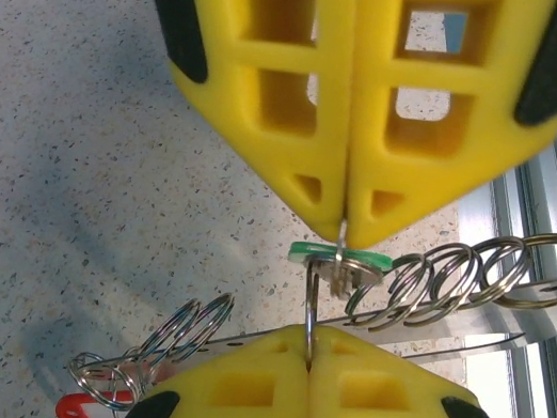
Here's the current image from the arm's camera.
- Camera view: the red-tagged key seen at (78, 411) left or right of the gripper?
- Aligning the TCP with the red-tagged key seen at (78, 411) requires a shift to the left.
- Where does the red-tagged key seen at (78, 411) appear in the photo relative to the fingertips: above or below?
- In the photo, the red-tagged key seen at (78, 411) is below the fingertips.
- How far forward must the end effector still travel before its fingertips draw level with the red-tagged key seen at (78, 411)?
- Measured along the approach axis, the fingertips are short of the red-tagged key seen at (78, 411) by 39 mm.
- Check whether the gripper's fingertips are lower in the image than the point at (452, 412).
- No.
